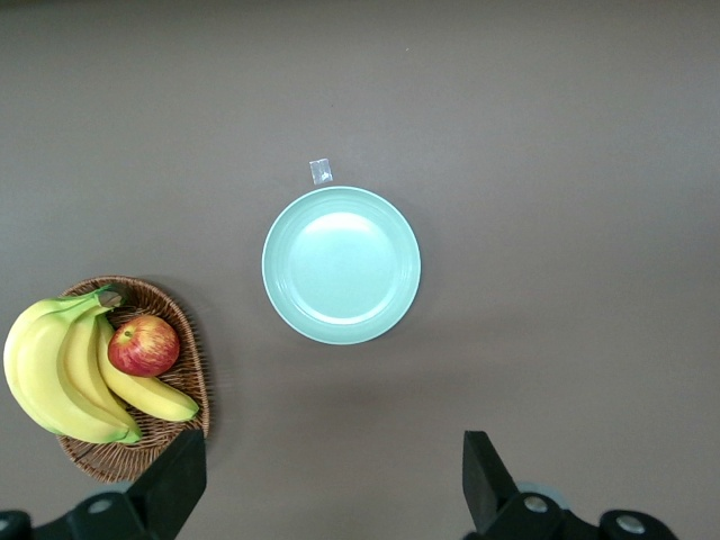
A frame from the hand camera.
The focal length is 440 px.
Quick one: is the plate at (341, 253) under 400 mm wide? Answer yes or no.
Yes
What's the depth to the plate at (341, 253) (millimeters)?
The depth is 561 mm.
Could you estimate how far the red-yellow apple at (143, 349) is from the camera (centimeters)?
50.6 cm from the camera.
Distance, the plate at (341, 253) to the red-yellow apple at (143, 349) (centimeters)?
Best guess: 26.1 cm.
